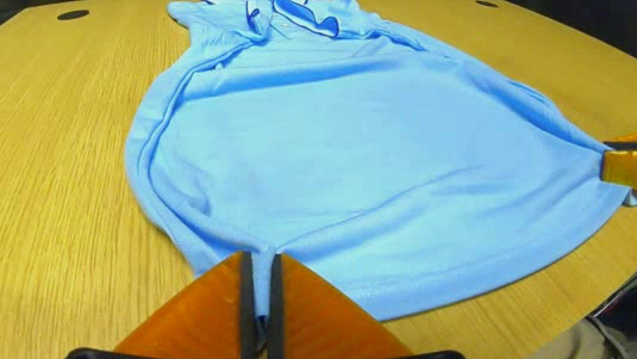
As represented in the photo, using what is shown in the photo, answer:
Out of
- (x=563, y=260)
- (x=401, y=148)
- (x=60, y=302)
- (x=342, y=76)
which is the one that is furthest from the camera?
(x=342, y=76)

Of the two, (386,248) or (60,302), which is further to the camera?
(386,248)

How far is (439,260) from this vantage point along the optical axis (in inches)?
6.83

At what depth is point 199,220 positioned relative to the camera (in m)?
0.17

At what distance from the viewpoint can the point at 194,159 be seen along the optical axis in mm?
221

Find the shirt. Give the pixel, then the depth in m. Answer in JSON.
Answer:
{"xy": [338, 150], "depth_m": 0.240}

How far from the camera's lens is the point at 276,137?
247 mm

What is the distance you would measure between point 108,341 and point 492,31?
61.2cm

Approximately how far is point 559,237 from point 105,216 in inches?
9.63

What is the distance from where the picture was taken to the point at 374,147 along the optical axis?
24.4 centimetres

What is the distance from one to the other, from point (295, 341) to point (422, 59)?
331mm

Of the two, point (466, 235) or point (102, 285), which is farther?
point (466, 235)

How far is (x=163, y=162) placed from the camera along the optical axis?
0.21 m

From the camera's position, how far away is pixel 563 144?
0.828ft

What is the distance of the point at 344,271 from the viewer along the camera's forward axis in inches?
6.52

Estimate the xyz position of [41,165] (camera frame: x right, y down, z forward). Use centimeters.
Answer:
(-17.1, -0.2, 19.3)

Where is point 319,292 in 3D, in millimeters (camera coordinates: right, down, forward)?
(1, 45, 128)

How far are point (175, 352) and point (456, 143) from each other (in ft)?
0.74
